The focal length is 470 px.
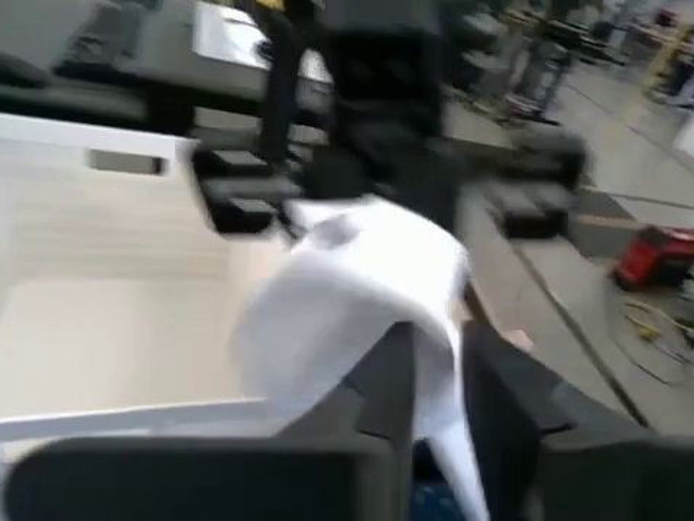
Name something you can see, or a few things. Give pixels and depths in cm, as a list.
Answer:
- fabric (353, 303): 11.6 cm

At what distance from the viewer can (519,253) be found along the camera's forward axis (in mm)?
2730

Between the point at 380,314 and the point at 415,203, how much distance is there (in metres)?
0.107

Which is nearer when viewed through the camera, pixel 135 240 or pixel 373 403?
pixel 373 403

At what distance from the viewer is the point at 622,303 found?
2537 mm

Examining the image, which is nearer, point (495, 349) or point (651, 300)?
point (495, 349)

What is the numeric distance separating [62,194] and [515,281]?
7.537ft

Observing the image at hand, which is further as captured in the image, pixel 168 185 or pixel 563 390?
pixel 168 185

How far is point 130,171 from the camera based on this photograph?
0.577 meters

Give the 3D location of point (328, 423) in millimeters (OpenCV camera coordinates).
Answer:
(-2, 21, 62)

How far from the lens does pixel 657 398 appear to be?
197.8cm

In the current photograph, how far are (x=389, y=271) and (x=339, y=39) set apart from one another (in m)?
0.135

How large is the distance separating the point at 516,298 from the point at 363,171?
2334 mm

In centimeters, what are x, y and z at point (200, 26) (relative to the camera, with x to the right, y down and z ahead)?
(-33.1, -53.2, 109.5)

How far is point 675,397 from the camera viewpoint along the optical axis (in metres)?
2.011

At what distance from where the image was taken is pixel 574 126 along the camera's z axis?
466.9 centimetres

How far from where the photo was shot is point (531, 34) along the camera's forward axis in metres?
4.108

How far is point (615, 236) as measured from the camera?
10.525 ft
